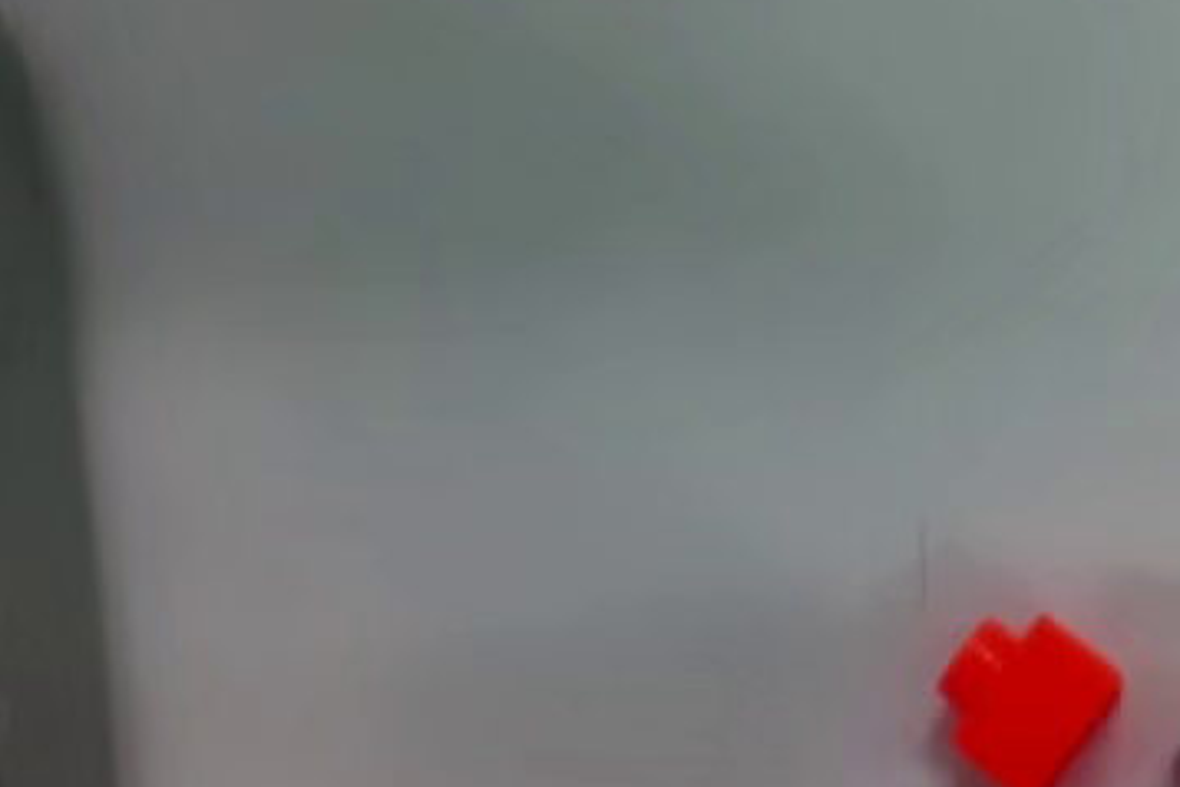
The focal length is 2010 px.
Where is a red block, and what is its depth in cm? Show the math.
Pixel: (1032, 696)
Edges: (972, 762), (1069, 636)
Size in the image = sqrt((1069 - 972)**2 + (762 - 636)**2) = 159 px
Actual size ~ 1.5 cm
Distance = focal length * actual size / size in the image = 2010 * 1.5 / 159 = 19.0 cm
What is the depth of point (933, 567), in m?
0.21
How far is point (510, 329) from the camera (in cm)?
22.5
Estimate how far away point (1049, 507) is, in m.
0.21
